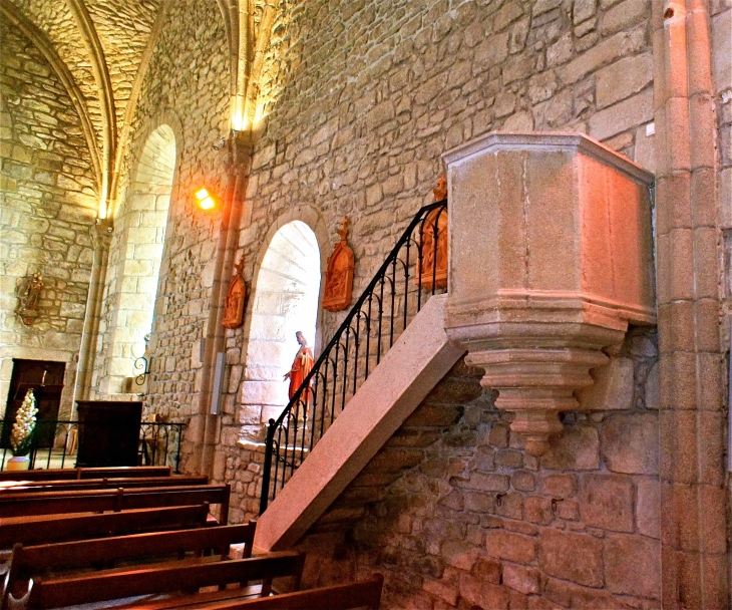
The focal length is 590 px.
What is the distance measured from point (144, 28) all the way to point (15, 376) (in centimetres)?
659

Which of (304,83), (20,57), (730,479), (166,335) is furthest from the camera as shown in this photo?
(20,57)

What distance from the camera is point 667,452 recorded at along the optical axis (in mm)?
2664

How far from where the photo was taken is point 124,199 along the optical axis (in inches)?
433

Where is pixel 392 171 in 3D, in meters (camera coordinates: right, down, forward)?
(0.23, -1.18, 5.21)

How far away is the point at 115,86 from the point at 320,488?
998 centimetres

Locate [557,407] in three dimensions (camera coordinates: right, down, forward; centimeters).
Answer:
(93, 50, 290)

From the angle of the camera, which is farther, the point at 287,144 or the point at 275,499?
the point at 287,144

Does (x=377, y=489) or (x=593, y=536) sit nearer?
(x=593, y=536)

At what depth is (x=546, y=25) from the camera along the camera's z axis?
4.06m

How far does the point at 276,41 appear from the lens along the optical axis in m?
7.25

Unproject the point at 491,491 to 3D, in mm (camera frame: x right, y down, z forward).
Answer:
(804, 1189, 3789)

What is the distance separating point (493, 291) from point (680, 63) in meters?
1.55

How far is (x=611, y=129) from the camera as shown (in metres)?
3.45

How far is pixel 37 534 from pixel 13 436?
5019mm

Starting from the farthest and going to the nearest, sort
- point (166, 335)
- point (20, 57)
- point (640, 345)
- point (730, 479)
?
point (20, 57), point (166, 335), point (640, 345), point (730, 479)

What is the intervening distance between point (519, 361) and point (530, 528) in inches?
52.2

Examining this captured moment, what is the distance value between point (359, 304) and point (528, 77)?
197 centimetres

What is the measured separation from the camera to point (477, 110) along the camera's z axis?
4465 mm

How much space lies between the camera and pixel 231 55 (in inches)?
297

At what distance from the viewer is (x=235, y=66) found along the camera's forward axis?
7480 mm

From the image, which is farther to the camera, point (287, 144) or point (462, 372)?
point (287, 144)

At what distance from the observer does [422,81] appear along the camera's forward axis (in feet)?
16.6
